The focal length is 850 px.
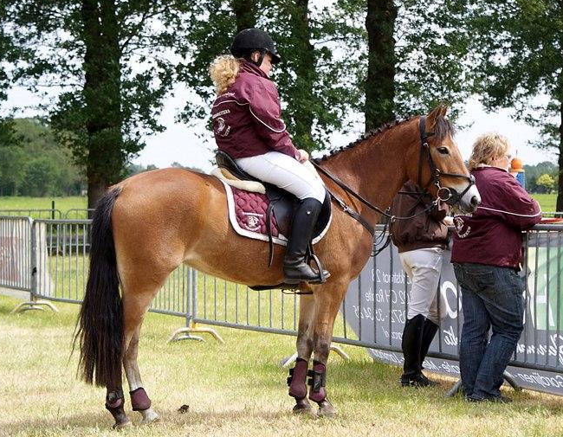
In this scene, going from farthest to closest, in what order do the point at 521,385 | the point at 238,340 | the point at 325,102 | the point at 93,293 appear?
1. the point at 325,102
2. the point at 238,340
3. the point at 521,385
4. the point at 93,293

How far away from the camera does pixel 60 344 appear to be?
10.7 metres

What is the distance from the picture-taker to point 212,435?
19.1ft

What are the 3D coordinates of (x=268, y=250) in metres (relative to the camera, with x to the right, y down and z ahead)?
(-0.09, 0.24, 6.30)

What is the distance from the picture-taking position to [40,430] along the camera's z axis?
20.0 feet

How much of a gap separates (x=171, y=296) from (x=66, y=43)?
15479mm

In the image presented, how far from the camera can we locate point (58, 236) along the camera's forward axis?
1388 centimetres

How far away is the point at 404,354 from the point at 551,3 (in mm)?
22815

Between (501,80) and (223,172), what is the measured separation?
24907 millimetres

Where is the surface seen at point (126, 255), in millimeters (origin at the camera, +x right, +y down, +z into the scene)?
(-1082, 259, 5949)

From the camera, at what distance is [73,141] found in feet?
89.4

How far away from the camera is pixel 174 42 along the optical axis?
26727 millimetres

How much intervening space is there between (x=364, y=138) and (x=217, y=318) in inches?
240

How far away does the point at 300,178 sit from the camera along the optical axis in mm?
6244

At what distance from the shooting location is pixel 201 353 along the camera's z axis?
33.0 ft

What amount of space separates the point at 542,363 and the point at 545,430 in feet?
4.23

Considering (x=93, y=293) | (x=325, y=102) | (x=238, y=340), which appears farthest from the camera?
(x=325, y=102)

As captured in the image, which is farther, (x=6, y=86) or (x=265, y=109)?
(x=6, y=86)

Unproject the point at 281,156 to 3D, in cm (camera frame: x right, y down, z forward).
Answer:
(0, -46, 624)

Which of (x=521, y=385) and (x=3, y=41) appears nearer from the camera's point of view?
(x=521, y=385)

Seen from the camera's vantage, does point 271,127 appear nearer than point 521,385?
Yes

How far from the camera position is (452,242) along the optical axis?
7565 mm

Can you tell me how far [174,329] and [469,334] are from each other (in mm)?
5996
